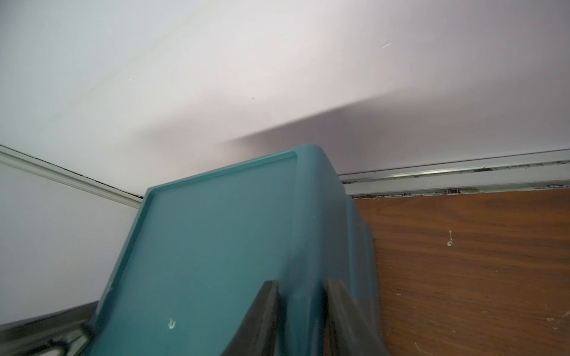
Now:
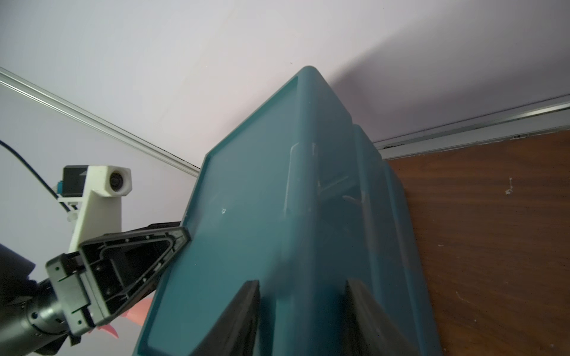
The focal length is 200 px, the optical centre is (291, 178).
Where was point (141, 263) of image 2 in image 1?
out of view
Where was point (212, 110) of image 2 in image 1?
[140, 128]
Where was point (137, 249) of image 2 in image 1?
moved
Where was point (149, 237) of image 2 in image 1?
moved
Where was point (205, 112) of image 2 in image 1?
[128, 129]
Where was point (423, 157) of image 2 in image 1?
[377, 201]
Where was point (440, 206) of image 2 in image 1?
[395, 254]
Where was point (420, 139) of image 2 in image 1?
[374, 182]
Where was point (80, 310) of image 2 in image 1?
out of view
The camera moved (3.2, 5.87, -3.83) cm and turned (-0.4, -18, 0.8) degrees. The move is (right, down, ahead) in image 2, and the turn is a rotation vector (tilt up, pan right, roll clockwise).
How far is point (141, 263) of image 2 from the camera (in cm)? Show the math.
Match in image 1: out of view, so can't triangulate
Depth ≈ 19.5 cm
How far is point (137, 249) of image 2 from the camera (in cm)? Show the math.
Match in image 1: it moved, so can't triangulate
Depth ≈ 19.7 cm
